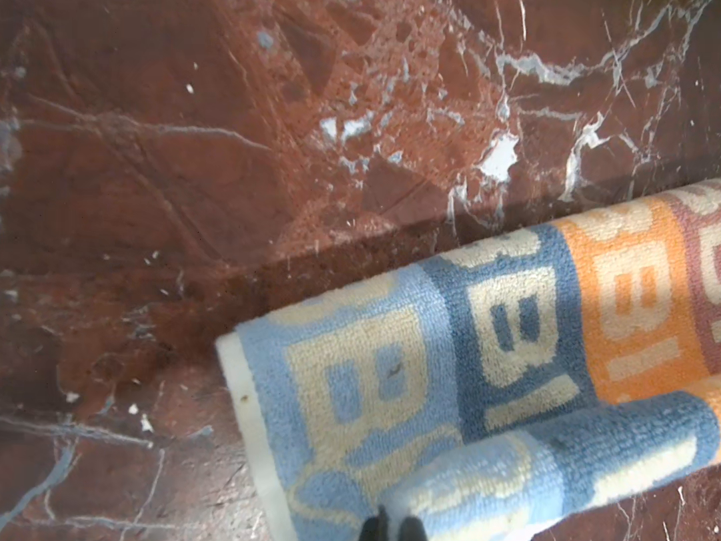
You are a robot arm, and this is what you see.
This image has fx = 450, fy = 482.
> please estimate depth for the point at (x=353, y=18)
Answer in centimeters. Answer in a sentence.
Relative to the camera, the point at (x=353, y=18) sits at a depth of 15.3 cm.
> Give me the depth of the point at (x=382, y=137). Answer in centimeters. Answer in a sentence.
The camera depth at the point at (x=382, y=137) is 16.0 cm.
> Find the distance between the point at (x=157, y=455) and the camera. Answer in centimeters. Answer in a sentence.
Along the camera's viewing axis, the point at (x=157, y=455) is 14.0 cm out.
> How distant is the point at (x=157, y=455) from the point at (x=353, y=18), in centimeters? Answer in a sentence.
The 3D distance between the point at (x=353, y=18) and the point at (x=157, y=455) comes to 14.4 cm.
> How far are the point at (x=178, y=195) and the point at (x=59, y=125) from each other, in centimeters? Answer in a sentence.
distance from the point at (x=178, y=195) to the point at (x=59, y=125) is roughly 3.2 cm
